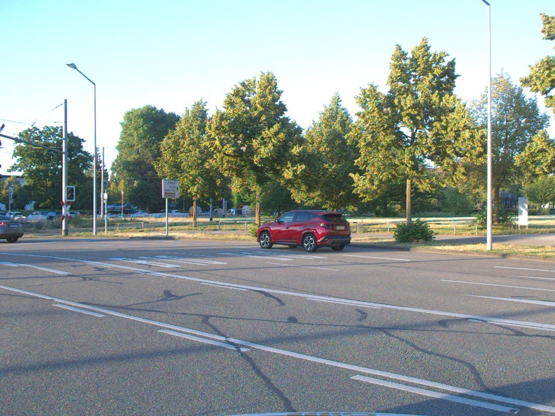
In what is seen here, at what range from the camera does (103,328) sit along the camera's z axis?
24.0 ft

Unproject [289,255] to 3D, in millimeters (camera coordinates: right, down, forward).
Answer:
(417, 1649, 20292)

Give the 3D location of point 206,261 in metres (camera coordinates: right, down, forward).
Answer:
(-2.21, 1.59, 17.51)

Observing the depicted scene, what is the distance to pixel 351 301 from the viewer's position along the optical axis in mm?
9789

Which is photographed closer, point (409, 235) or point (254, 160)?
point (409, 235)

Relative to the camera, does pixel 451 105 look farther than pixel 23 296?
Yes

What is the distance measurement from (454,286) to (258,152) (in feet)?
68.5

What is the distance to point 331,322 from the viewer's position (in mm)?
7862

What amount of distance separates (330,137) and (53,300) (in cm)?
3023

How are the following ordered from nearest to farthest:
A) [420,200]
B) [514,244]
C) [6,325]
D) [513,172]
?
[6,325] < [514,244] < [513,172] < [420,200]

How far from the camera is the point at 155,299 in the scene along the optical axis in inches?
390

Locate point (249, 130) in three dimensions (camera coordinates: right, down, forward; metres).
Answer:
(-1.65, -4.38, 33.05)

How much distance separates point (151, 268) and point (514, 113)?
2399cm

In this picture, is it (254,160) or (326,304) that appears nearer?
(326,304)

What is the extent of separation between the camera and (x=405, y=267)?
16158 mm

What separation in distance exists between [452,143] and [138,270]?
16.6 meters

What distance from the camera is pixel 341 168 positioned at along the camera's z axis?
37628mm

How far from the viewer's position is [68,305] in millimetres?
9189

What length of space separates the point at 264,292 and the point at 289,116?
24.2 m

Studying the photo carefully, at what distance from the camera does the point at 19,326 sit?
7347 mm

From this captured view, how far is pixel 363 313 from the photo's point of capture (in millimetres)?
8636

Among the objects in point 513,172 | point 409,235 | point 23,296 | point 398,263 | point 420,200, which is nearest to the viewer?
point 23,296

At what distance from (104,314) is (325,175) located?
84.3ft
